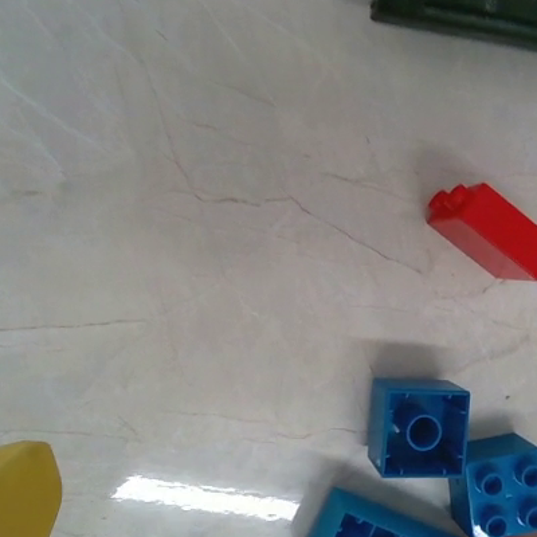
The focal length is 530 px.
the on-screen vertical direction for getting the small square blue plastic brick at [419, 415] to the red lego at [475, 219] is up
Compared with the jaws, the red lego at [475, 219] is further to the right in the image.
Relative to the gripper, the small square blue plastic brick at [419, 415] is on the right.
